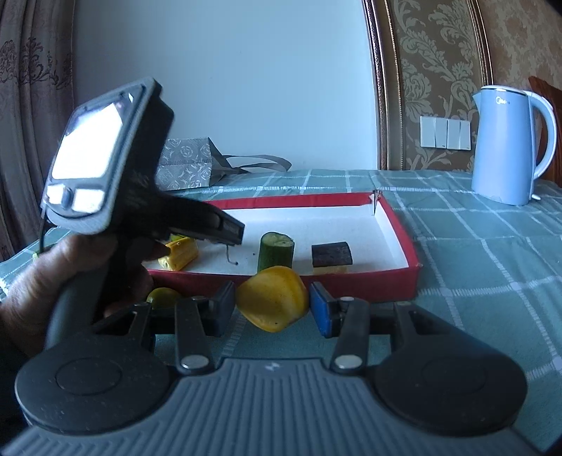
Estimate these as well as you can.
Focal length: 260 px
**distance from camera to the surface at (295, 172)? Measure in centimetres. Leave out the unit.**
66.4

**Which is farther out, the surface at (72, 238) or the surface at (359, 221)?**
surface at (359, 221)

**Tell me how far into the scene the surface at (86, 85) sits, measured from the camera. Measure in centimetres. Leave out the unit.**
86.1

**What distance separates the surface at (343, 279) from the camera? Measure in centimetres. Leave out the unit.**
19.2

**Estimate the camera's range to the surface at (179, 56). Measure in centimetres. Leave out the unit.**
75.5

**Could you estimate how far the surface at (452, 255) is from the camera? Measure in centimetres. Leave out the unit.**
24.6

